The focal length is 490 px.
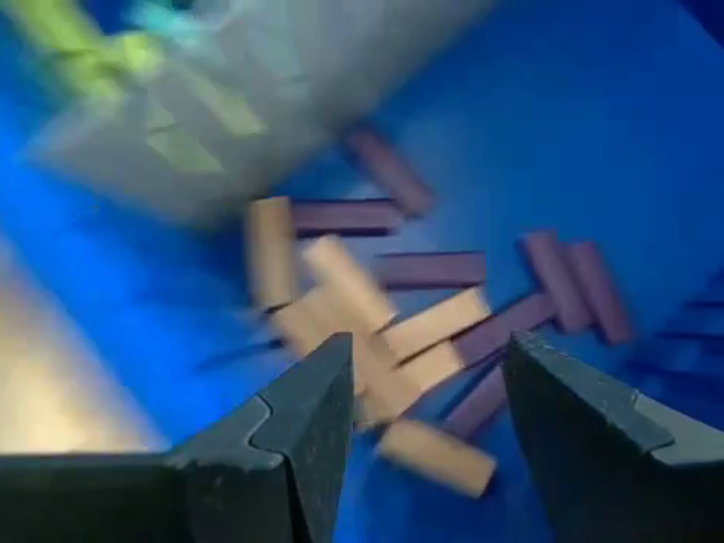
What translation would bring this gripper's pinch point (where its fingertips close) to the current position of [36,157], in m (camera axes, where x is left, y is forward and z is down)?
(0.133, 0.072, -0.060)

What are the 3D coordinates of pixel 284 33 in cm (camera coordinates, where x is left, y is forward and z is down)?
(3.5, 22.4, -10.8)

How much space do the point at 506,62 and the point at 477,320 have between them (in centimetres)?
19.3

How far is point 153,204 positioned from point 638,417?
0.249m

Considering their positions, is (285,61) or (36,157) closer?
(36,157)

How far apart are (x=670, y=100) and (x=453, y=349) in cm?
24.4

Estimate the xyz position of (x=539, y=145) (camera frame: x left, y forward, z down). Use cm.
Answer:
(-13.1, 35.3, -9.3)

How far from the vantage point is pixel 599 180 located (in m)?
0.348

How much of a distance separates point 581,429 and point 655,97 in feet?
1.197

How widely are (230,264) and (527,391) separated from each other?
275 mm

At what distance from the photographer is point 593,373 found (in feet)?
0.265

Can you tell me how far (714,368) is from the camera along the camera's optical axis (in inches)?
10.25

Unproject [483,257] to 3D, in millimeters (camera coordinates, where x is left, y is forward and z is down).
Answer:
(-87, 345, -10)

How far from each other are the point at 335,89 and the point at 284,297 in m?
0.136

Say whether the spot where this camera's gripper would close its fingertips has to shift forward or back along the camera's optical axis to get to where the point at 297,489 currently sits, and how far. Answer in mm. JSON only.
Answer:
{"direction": "back", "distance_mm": 47}

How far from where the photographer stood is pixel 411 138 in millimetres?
360

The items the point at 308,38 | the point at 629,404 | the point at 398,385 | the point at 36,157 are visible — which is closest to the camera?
the point at 629,404

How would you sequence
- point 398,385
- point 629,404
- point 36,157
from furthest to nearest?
point 398,385
point 36,157
point 629,404

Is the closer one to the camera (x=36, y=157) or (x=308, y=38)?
(x=36, y=157)

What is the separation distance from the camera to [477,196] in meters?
0.353

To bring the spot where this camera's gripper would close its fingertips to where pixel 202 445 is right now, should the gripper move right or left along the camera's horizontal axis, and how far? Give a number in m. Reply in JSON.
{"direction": "left", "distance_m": 0.036}

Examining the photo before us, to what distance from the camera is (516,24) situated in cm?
35.9

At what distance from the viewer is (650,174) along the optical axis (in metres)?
0.345

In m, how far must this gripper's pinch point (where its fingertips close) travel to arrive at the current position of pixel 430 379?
0.229

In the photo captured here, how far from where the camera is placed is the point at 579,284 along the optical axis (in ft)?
1.105

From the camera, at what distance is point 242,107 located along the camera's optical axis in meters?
0.248

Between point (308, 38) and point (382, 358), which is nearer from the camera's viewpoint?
point (308, 38)
